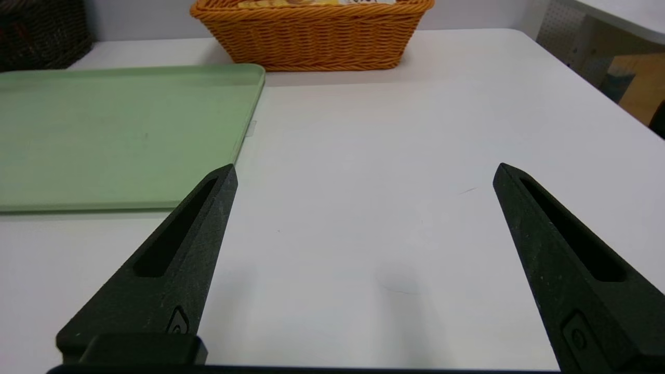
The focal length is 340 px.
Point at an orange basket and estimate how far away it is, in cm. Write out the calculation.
Location: (294, 38)
Opposite edges: (213, 35), (411, 35)
Apparent size = 411 - 213 = 198 px
True size ≈ 24.0 cm
Depth = focal length × true size / apparent size = 340 × 24.0 / 198 = 41.2 cm
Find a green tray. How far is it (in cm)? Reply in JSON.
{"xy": [116, 135], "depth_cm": 33.4}
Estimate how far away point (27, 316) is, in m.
0.199
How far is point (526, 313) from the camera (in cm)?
19.4
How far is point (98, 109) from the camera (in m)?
0.373
